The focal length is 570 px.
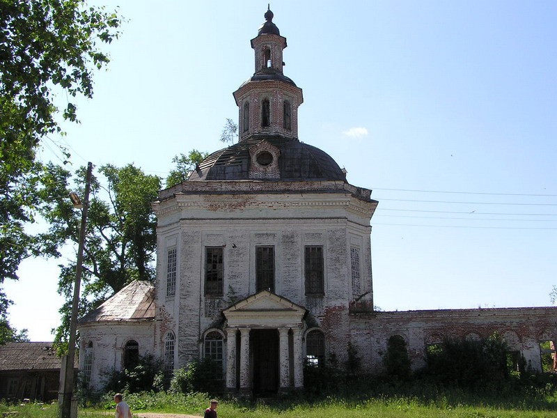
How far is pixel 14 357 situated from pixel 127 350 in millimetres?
13018

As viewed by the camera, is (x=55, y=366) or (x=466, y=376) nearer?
(x=466, y=376)

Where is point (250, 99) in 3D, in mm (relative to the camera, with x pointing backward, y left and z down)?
(-28453, 1380, -5502)

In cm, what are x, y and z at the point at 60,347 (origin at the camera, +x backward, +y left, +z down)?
(-3125, 1203, 762)

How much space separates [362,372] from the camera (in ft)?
71.8

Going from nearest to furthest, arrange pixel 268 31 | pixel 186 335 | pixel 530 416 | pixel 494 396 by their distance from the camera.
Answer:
pixel 530 416 < pixel 494 396 < pixel 186 335 < pixel 268 31

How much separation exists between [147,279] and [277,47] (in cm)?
1568

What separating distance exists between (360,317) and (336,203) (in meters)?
4.68

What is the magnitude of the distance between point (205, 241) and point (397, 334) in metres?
8.53

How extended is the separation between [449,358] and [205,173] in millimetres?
12220

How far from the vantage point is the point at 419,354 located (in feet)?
72.4

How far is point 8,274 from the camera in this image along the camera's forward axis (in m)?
27.9

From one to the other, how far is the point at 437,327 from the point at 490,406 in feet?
19.0

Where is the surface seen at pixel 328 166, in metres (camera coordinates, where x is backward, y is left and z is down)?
(-24.91, -2.19, -1.85)

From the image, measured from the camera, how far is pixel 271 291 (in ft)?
74.3

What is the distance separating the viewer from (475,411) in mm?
15875

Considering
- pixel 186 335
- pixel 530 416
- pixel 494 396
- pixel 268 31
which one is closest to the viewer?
pixel 530 416

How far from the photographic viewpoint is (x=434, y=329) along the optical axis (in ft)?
72.9

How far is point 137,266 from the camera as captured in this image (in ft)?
113

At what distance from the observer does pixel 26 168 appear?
555 inches

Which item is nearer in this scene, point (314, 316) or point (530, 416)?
point (530, 416)

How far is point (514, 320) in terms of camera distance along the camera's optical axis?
72.0 feet

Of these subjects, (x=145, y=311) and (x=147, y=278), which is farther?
(x=147, y=278)
